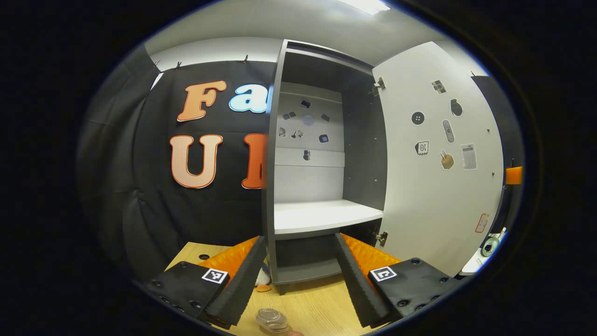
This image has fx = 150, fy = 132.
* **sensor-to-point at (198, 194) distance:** 61.1 cm.
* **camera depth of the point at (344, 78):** 47.3 cm.
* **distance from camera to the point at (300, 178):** 58.9 cm.
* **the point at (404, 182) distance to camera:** 32.7 cm.
